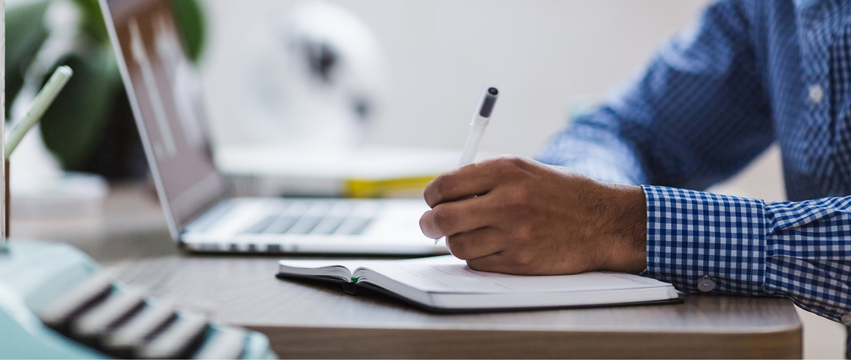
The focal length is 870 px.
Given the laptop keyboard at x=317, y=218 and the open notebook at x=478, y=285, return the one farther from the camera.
laptop keyboard
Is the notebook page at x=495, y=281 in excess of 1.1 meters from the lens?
no
